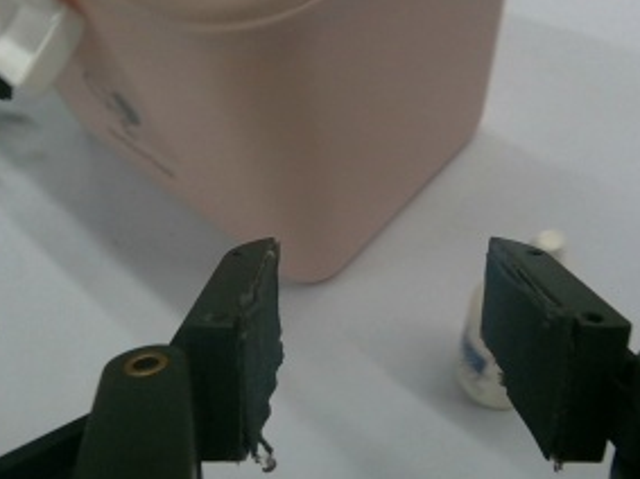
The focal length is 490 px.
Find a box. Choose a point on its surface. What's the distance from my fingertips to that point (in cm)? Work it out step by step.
Where the fingertips would meet: at (379, 276), depth ≈ 11.2 cm
Box: at (315, 100), depth ≈ 14.6 cm
Ahead = object depth − fingertip depth = 14.6 − 11.2 = 3.4 cm
Right of the fingertips ≈ -1.6 cm
Down from the fingertips ≈ -5.0 cm
Distance = √(ahead² + right² + down²) = √(3.4² + (-1.6)² + (-5.0)²) = 6.3 cm
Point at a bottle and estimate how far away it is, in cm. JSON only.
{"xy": [473, 362], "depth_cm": 16.6}
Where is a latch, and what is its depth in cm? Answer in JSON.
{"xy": [26, 32], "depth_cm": 17.0}
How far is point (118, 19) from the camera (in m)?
0.146
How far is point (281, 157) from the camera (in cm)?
15.6
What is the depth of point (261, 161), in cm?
15.7
